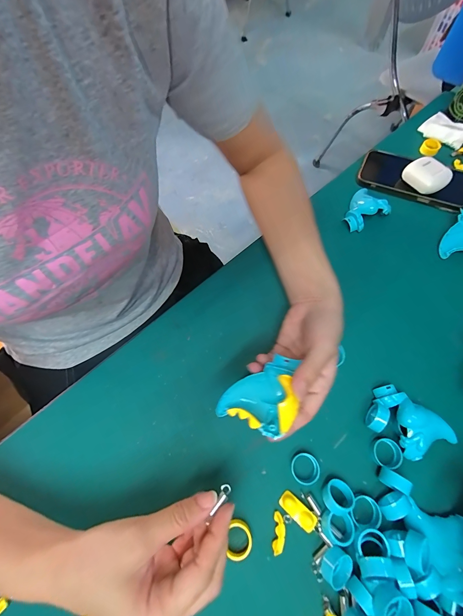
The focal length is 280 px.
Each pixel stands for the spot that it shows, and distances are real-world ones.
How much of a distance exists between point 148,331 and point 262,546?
0.761 ft

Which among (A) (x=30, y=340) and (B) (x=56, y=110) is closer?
(B) (x=56, y=110)

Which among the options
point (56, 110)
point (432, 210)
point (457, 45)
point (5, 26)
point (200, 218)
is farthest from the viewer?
point (200, 218)

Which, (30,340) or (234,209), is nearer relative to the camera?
(30,340)

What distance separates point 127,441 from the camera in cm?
26.9

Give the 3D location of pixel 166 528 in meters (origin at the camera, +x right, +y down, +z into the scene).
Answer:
(-0.044, 0.148, 0.185)

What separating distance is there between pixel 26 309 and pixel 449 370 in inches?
16.05

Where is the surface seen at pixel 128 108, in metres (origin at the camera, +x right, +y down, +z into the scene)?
(-0.071, -0.136, 0.188)

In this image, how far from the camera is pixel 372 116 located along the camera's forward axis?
149.7 centimetres

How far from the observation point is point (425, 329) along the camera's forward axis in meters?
0.32

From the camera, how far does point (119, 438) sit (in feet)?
0.89

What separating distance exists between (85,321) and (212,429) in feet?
0.65

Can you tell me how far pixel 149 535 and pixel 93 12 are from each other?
319mm

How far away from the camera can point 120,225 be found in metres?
0.22

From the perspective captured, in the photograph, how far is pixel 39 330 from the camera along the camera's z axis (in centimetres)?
33.0

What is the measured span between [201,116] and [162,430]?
303 millimetres

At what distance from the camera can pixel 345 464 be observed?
258 millimetres

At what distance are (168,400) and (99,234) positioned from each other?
175 millimetres

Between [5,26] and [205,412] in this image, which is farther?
[205,412]

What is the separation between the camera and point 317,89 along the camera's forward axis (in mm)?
1971

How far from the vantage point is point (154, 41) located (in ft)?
0.59

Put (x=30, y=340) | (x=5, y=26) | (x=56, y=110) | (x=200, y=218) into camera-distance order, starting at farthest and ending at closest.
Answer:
(x=200, y=218)
(x=30, y=340)
(x=56, y=110)
(x=5, y=26)

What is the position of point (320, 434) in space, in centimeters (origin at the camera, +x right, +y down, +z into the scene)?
(8.8, 12.5, 27.1)
